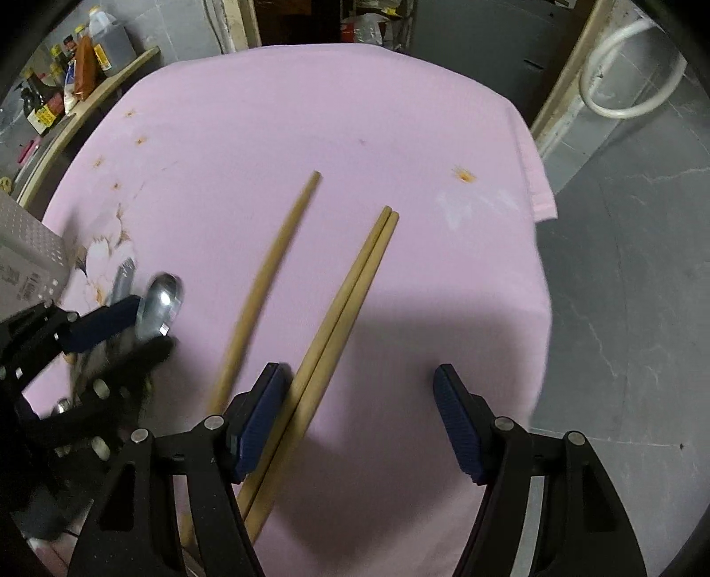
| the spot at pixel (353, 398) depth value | 10 centimeters |
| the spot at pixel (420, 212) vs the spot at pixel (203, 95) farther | the spot at pixel (203, 95) |
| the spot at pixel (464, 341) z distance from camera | 11 centimeters |
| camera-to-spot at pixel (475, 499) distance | 9 centimeters |
